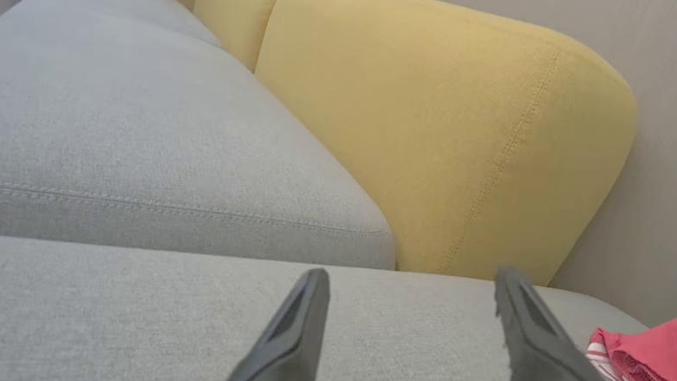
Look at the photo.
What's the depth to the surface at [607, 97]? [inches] 22.3
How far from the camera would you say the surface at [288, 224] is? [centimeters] 51.2
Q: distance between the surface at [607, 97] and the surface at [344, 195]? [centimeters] 39.8
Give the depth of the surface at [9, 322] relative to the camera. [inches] 8.1
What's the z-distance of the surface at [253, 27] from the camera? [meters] 1.519
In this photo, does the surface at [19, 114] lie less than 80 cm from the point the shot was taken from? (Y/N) Y
